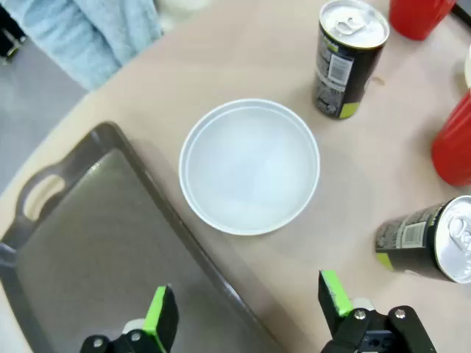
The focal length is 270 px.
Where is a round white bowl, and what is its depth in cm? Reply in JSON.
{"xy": [249, 165], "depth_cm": 25.4}
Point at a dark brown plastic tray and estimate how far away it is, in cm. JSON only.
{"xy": [87, 243], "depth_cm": 26.2}
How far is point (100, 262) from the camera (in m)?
0.26
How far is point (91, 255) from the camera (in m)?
0.26
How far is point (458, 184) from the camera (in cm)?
20.8
